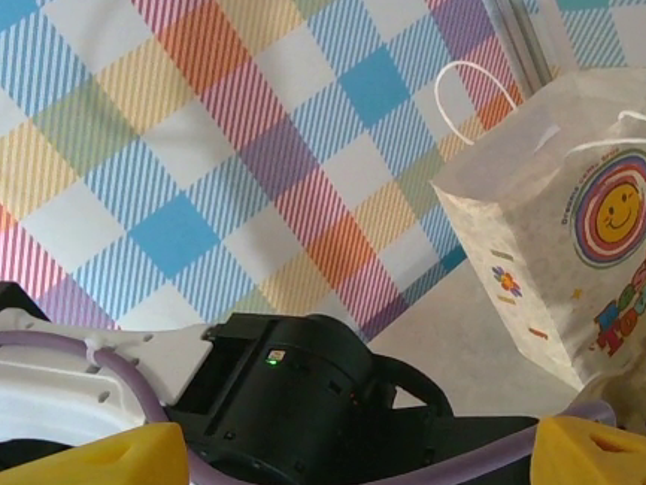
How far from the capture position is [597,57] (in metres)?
0.809

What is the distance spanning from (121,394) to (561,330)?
1.453ft

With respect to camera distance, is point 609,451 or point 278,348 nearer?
point 609,451

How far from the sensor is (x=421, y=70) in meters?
0.859

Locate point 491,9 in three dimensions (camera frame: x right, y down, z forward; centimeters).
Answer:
(25.7, -35.5, 87.3)

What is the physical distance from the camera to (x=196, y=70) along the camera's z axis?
0.734m

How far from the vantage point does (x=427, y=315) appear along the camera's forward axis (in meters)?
0.864

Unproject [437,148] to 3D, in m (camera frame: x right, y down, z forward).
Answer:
(0.180, -0.147, 0.909)

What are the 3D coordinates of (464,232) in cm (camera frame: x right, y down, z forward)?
(14.6, -1.1, 59.8)

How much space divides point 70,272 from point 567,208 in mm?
586

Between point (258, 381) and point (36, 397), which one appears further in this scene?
point (36, 397)

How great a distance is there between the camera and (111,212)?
0.743 meters

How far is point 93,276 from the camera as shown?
0.757 meters

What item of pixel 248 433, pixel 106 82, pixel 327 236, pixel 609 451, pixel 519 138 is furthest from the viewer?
pixel 327 236

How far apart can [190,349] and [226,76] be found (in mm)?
550

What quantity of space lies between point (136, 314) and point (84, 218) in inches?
5.74

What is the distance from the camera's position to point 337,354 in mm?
247

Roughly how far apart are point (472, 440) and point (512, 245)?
32.9 centimetres

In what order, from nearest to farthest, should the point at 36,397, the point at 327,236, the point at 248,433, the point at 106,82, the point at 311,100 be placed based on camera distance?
1. the point at 248,433
2. the point at 36,397
3. the point at 106,82
4. the point at 311,100
5. the point at 327,236

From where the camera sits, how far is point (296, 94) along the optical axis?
794 mm

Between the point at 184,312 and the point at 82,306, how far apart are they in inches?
5.11

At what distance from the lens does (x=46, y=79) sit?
2.215 feet

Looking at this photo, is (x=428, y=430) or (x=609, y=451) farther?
(x=428, y=430)
